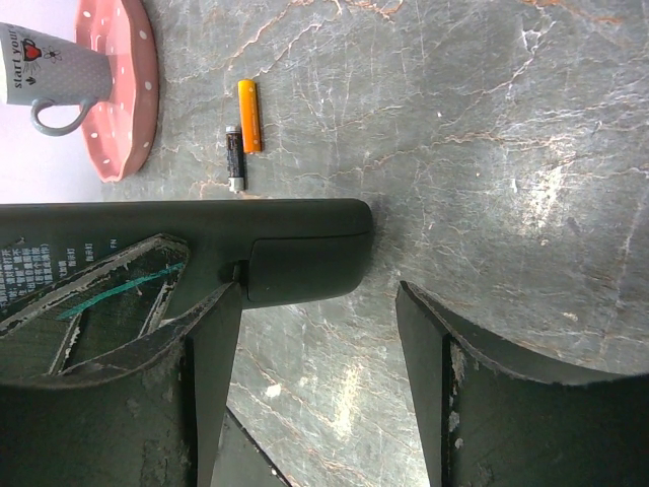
What's the camera depth reading for the spot at pixel (332, 286)?
=> 0.171m from the camera.
what depth is the spot at pixel (225, 469) at
=> Somewhere near 0.338m.
The spot at pixel (182, 121) or the spot at pixel (77, 121), which one's closer?
=> The closer one is the spot at pixel (182, 121).
Which is the more distant of the spot at pixel (115, 32) and the spot at pixel (204, 446)?
=> The spot at pixel (115, 32) lies farther out.
Find the distance between the spot at pixel (150, 470) and the camera.
=> I'd estimate 0.074m.
Measure the straight-line distance from the spot at pixel (204, 446) to the spot at pixel (115, 32).
=> I get 0.416m.
How far from the spot at pixel (225, 469) is the spot at pixel (182, 121)?
=> About 0.295m, straight-line.
